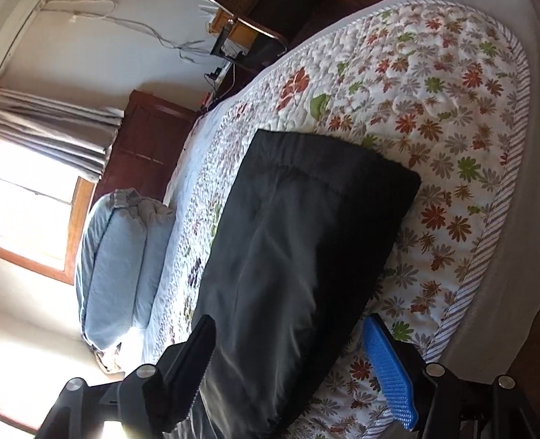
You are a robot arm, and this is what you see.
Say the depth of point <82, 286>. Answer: Around 41.4 in.
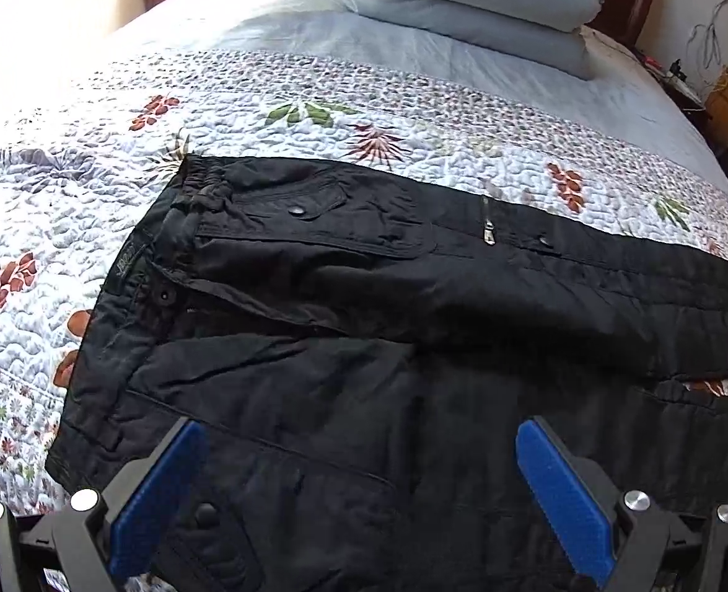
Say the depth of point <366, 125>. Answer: Around 18.9 in.
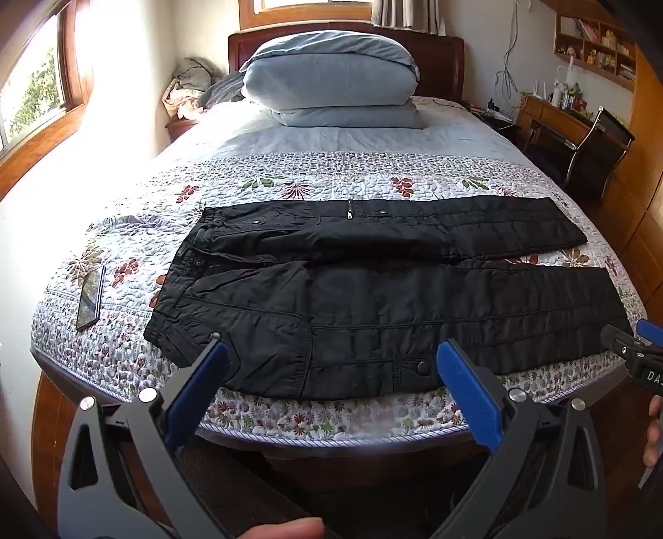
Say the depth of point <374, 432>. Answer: Around 10.5 in.
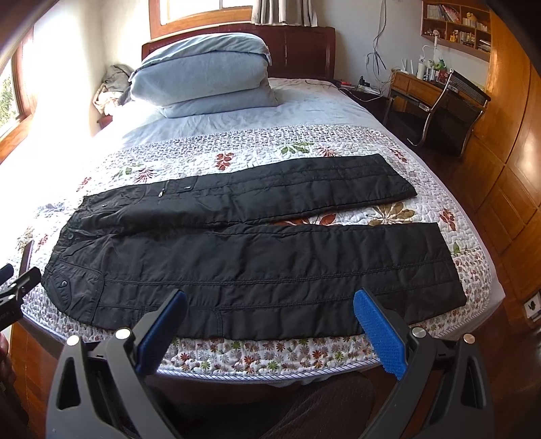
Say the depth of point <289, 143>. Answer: Around 25.4 in.
